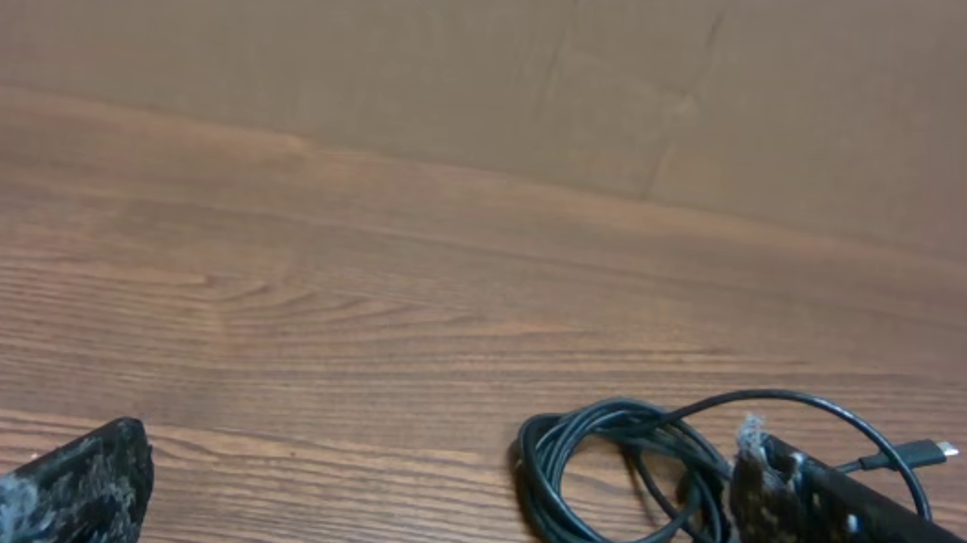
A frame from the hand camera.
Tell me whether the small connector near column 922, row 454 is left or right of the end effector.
Right
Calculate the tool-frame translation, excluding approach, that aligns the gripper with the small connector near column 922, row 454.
22.7 centimetres to the right / 14.2 centimetres down
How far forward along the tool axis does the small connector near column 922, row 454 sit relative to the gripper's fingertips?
14.0 centimetres
